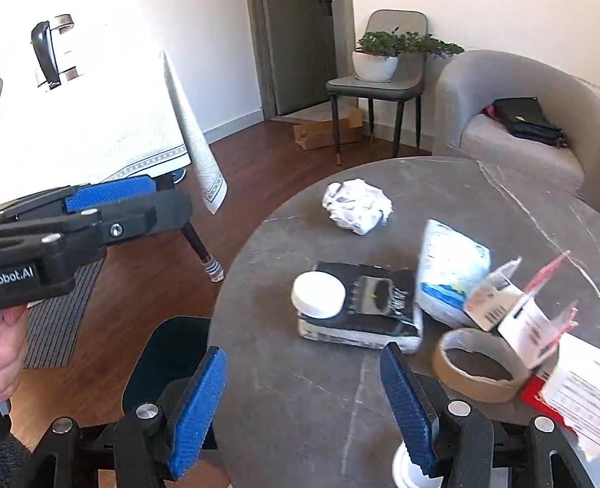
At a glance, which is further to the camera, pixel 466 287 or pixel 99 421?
pixel 99 421

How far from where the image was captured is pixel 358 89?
1249 mm

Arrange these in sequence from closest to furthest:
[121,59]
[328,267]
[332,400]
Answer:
[332,400], [328,267], [121,59]

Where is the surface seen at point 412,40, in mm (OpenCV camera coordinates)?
(519, -965, 1155)

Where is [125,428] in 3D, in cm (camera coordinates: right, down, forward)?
(-4.6, 4.7, 6.0)

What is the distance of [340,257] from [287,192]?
1.180 meters

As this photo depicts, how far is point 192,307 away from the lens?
91.1cm

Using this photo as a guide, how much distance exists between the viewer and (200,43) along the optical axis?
5.654ft

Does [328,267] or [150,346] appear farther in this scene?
[150,346]

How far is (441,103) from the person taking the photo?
0.897 metres

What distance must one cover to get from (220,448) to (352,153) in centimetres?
169.7

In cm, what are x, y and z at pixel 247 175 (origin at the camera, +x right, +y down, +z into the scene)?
(-27.5, -35.9, 158.5)

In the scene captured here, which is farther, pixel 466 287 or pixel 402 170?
pixel 402 170

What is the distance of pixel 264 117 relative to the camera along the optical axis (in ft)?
7.868

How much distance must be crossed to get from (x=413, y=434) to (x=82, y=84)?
27.12 inches

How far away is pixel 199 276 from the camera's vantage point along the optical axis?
1015 millimetres

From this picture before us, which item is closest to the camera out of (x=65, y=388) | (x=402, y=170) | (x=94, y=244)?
(x=94, y=244)

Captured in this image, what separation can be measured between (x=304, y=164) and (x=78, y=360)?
4.506 ft

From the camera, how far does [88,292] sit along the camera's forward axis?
1004 mm

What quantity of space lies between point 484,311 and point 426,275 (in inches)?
1.68

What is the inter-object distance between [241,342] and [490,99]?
145.3 centimetres

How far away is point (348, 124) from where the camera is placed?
176.6 cm

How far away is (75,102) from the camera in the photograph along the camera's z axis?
0.438 metres
